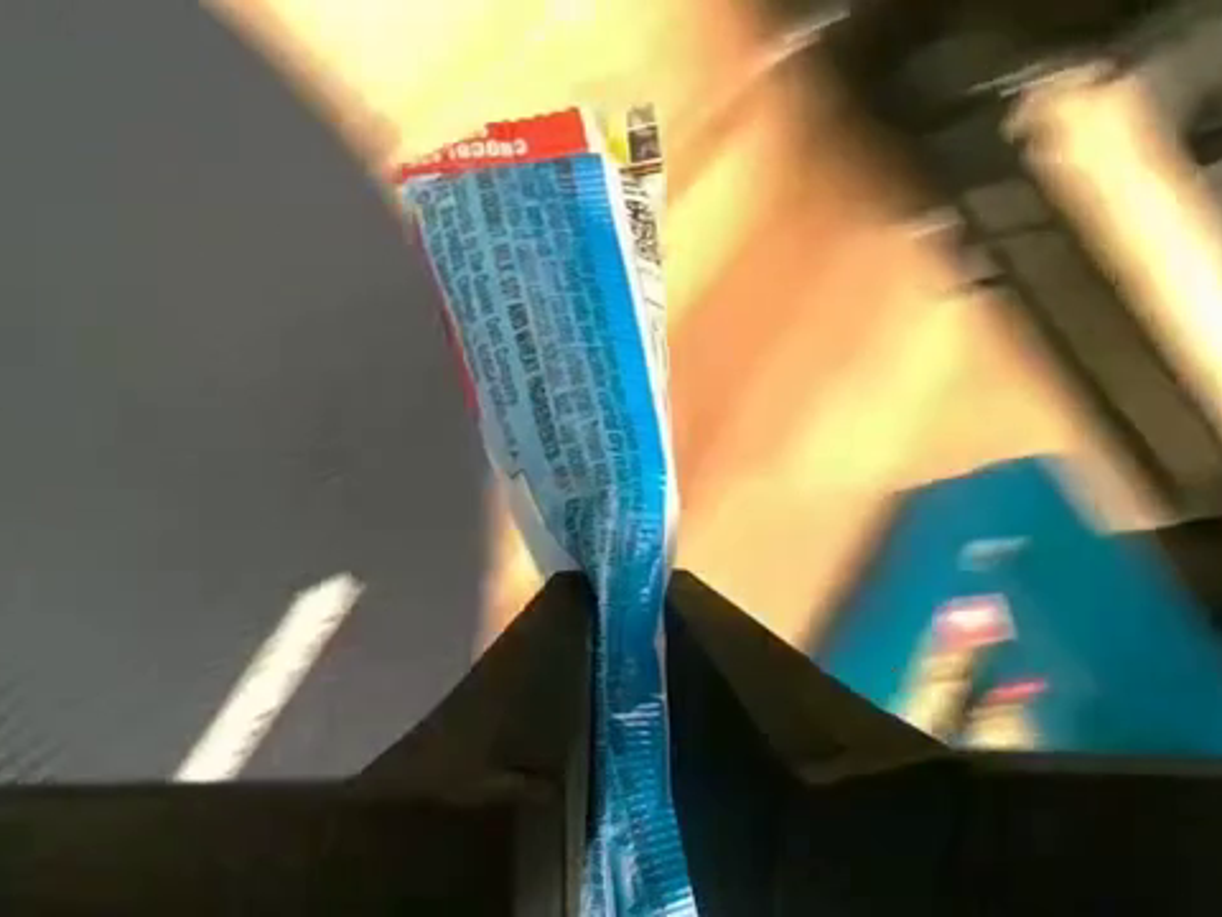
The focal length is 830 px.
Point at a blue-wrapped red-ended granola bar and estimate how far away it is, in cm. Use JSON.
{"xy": [528, 205], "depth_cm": 10.6}
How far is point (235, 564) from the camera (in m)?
0.24
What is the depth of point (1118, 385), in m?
0.42
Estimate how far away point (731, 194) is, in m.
0.34
